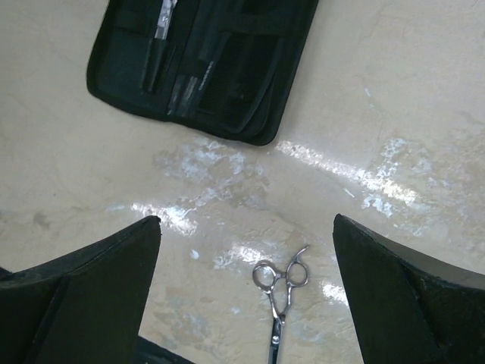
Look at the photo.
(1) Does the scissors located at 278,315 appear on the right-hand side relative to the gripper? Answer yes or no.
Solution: Yes.
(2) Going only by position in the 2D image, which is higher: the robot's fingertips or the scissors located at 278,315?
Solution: In the 2D image, the robot's fingertips appear higher than the scissors located at 278,315.
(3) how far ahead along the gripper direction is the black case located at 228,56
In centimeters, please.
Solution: It's 20.2 centimeters.
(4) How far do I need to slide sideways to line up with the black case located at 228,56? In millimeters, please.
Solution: Roughly 19 millimeters left for the black case located at 228,56.
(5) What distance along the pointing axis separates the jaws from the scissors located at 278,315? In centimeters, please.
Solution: I'd say 1.0 centimeters.
